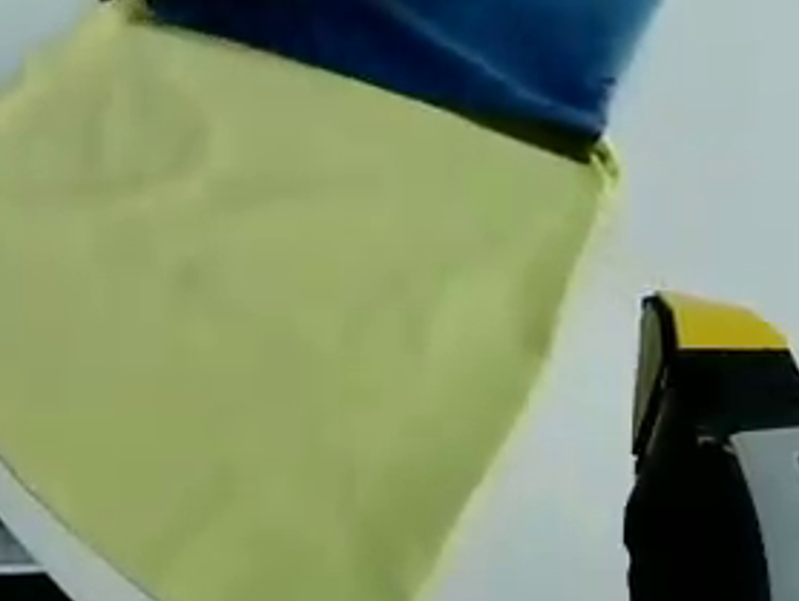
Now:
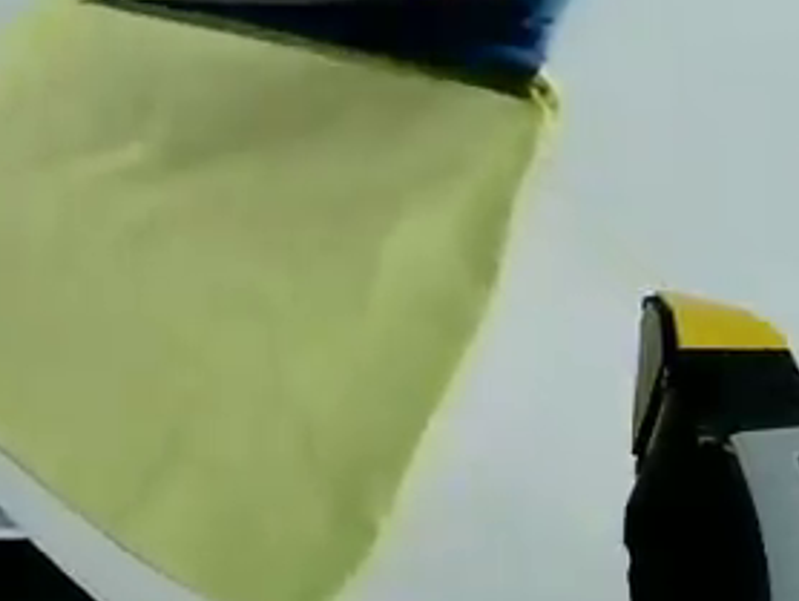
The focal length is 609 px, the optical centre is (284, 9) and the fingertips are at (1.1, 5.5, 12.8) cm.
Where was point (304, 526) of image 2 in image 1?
[337, 588]
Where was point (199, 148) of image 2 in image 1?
[243, 180]
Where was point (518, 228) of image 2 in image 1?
[574, 299]
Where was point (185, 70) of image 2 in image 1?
[231, 100]
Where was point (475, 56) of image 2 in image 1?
[535, 115]
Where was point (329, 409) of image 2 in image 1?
[370, 472]
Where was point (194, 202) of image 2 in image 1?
[235, 237]
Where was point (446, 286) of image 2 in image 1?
[497, 352]
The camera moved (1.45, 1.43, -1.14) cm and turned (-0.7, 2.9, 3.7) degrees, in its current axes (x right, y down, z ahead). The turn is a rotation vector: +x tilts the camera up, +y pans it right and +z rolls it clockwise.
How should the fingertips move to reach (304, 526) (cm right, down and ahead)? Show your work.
Match in image 1: (337, 588)
Lens distortion: too large to triangulate
Depth ≈ 13.4 cm
Right of the camera ≈ 0.6 cm
Down from the camera ≈ 15.5 cm
Offset = (right, down, depth) − fingertips = (0.6, 15.5, 13.4) − (1.1, 5.5, 12.8) = (-0.5, 10.0, 0.6) cm
Between the fingers? no
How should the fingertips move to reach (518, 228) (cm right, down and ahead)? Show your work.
Match in image 1: (574, 299)
Lens distortion: too large to triangulate
Depth ≈ 20.9 cm
Right of the camera ≈ 8.9 cm
Down from the camera ≈ 8.3 cm
Offset = (right, down, depth) − fingertips = (8.9, 8.3, 20.9) − (1.1, 5.5, 12.8) = (7.8, 2.8, 8.1) cm
Between the fingers? no
